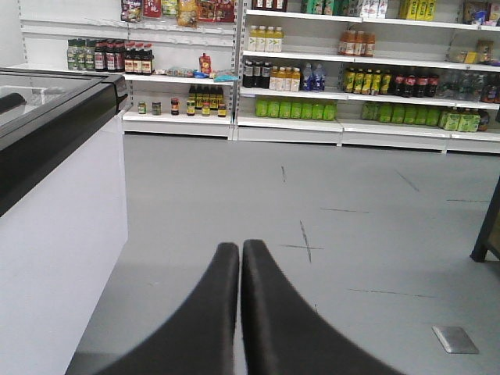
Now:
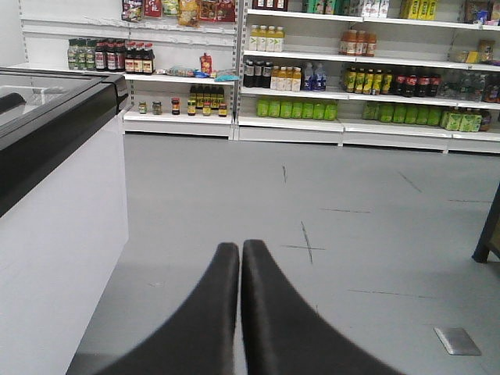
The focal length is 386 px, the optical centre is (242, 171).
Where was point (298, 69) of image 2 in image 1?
[297, 70]
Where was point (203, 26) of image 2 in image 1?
[202, 26]
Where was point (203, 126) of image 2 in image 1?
[202, 127]
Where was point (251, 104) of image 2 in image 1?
[250, 104]
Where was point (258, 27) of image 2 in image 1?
[258, 28]
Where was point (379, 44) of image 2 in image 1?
[378, 44]
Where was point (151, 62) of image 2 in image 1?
[150, 62]
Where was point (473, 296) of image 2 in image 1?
[471, 295]
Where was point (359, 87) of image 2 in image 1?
[358, 87]
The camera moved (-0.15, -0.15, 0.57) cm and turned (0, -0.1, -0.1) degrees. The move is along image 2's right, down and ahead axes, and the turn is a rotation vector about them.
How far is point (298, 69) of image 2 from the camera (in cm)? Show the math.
Match in image 1: (297, 70)
Lens distortion: small
With the camera's turn undone = (297, 70) rotated by (0, 0.1, 0.1) degrees = (298, 70)
Disparity in y = 70 - 69 = 1 px, too small to triangulate
Depth ≈ 308.6 cm
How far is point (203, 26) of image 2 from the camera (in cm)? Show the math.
Match in image 1: (202, 26)
Lens distortion: small
With the camera's turn undone = (202, 26) rotated by (0, 0.1, 0.1) degrees = (203, 26)
Disparity in x = 203 - 203 = 0 px, too small to triangulate
Depth ≈ 320.3 cm
